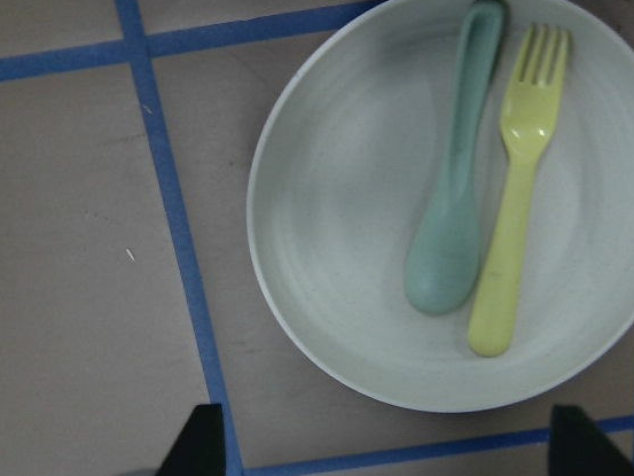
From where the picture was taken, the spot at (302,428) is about 0.32 m away.
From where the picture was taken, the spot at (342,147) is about 0.27 m away.
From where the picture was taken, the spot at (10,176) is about 0.27 m away.
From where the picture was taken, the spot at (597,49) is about 0.23 m away.
